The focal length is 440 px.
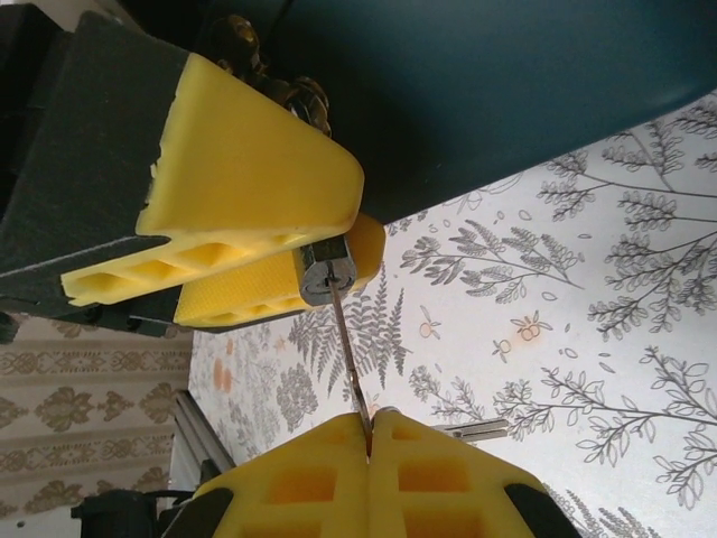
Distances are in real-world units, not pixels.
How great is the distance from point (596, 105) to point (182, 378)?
76.7 cm

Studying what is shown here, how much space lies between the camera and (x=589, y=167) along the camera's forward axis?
0.167 meters

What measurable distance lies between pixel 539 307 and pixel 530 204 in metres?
0.044

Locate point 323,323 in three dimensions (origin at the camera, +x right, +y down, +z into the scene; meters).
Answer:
(-0.029, 0.041, 0.330)

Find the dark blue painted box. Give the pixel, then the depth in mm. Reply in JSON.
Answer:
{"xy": [505, 79], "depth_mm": 75}

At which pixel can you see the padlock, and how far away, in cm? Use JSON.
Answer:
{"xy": [326, 271], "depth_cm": 9.5}

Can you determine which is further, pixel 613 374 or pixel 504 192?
pixel 504 192

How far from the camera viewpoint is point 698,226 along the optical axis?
13.6 cm

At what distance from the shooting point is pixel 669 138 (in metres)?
0.144

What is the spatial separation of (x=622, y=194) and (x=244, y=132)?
0.138 meters

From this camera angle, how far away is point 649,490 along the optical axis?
0.461 feet

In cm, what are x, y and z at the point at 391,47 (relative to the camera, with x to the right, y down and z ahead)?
(0.6, -4.2, 8.4)

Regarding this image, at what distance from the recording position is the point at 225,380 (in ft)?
1.691

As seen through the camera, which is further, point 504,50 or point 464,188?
point 464,188

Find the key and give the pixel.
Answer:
(345, 342)

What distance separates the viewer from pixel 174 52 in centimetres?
8.0

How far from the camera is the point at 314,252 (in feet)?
0.296

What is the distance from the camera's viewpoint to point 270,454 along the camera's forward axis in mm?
73

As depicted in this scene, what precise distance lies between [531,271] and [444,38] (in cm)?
12.9

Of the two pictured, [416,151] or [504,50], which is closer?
[504,50]
